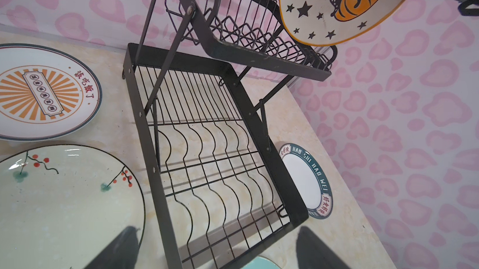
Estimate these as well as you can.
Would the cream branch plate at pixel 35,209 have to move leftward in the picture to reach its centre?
No.
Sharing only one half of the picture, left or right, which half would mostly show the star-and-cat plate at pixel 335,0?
Right.
